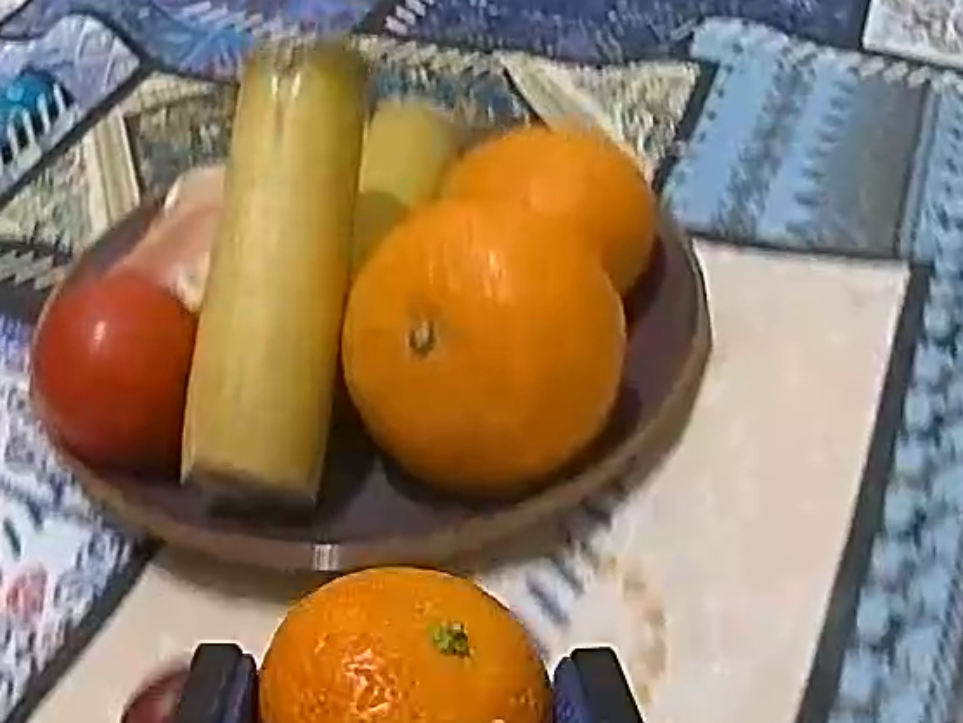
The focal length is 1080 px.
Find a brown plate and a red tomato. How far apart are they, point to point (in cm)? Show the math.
Brown plate: pixel (373, 514), depth ≈ 25.7 cm
Red tomato: pixel (113, 349), depth ≈ 25.3 cm
Difference in the image plane ≈ 7.4 cm
Depth difference = 25.7 - 25.3 = 0.4 cm
Straight-line distance = √(difference in the image plane² + depth difference²) = √(7.4² + 0.4²) = 7.4 cm
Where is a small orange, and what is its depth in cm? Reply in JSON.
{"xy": [402, 685], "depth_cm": 11.0}
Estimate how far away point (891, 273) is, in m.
0.291
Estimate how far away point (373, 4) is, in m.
0.474
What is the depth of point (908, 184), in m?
0.320
